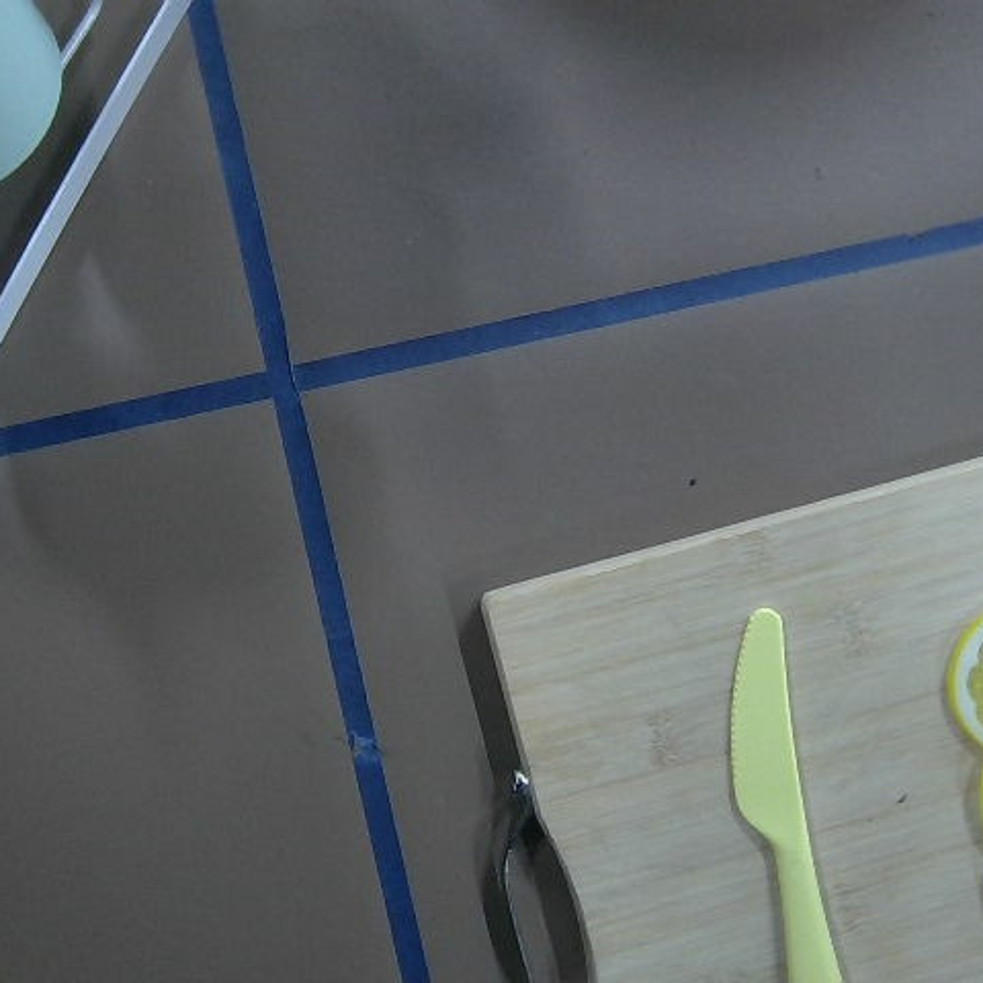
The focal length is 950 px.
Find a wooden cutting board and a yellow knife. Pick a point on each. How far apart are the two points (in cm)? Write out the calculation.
Wooden cutting board: at (613, 650), depth ≈ 33.1 cm
Yellow knife: at (764, 762), depth ≈ 33.1 cm
Gap across the image ≈ 6.6 cm
Depth gap = 33.1 − 33.1 = 0.0 cm
Straight-line distance = √(gap across the image² + depth gap²) = √(6.6² + 0.0²) = 6.6 cm
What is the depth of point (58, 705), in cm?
33.8
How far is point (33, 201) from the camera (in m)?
0.336
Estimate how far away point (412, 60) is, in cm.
34.2
